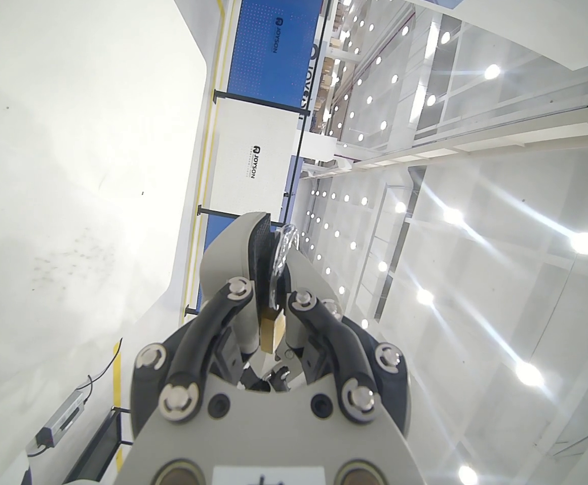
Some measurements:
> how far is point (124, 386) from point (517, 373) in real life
8.82m
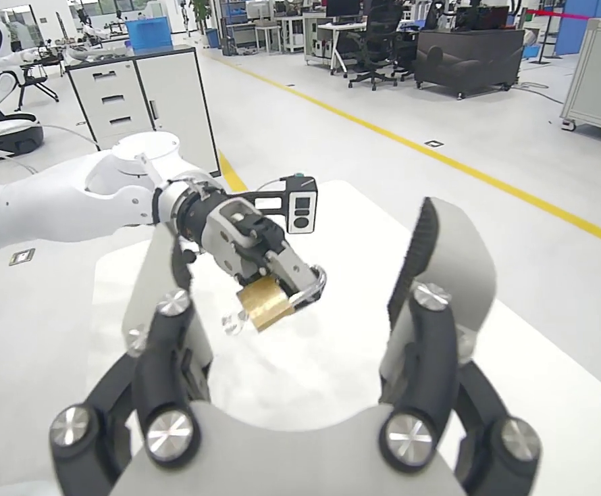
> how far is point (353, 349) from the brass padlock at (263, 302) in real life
0.24m
